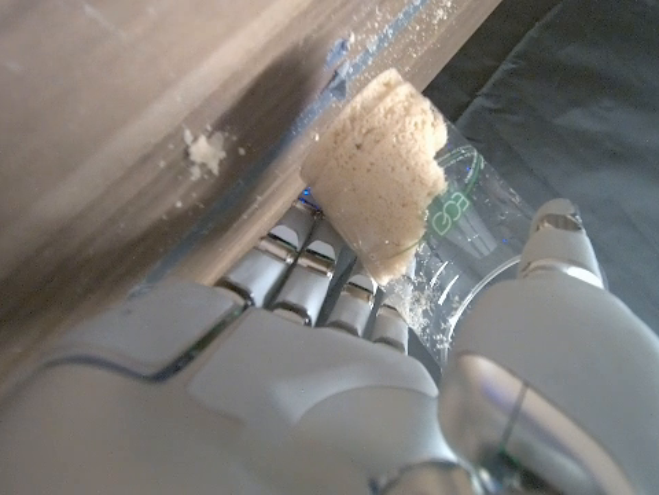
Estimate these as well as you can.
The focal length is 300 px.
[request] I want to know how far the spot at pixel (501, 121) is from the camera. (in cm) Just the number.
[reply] 51.0
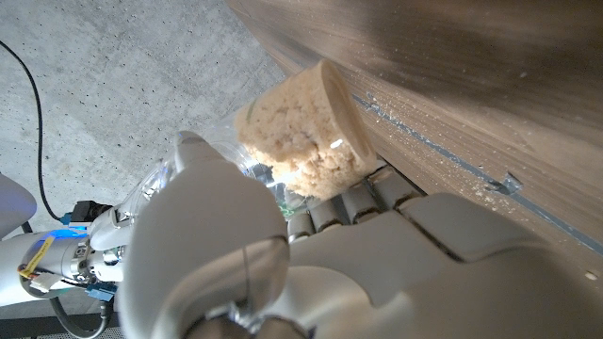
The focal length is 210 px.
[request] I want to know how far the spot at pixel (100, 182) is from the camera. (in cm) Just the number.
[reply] 78.1
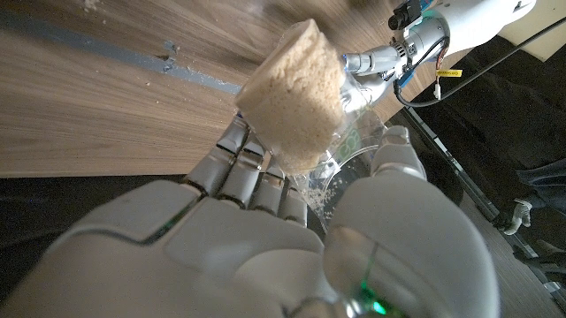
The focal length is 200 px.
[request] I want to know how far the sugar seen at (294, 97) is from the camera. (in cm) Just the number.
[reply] 10.0
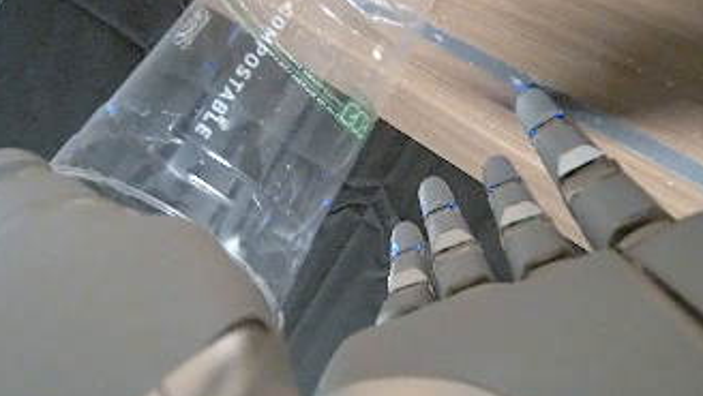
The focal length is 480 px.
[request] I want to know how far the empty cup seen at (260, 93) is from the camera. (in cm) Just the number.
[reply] 13.6
